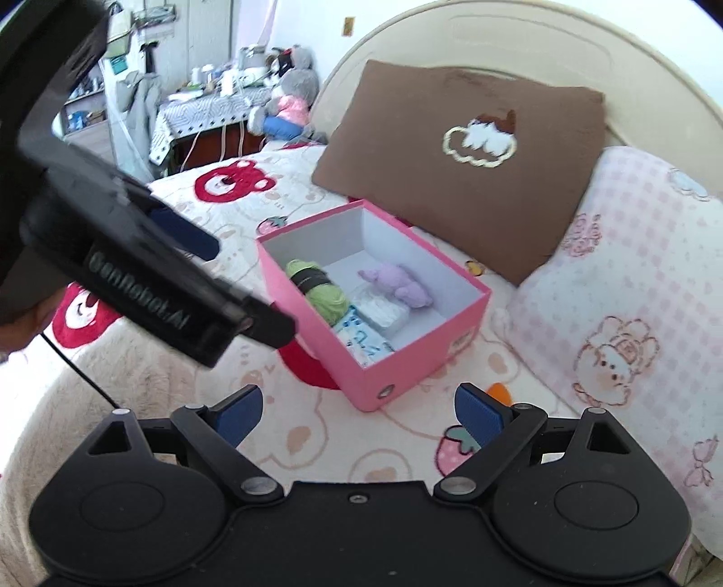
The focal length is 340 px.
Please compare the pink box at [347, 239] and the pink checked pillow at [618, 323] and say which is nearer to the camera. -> The pink checked pillow
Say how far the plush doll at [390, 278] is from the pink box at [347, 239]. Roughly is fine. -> 14 centimeters
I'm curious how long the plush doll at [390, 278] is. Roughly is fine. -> 10 centimeters
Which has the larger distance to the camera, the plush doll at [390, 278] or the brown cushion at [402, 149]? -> The brown cushion
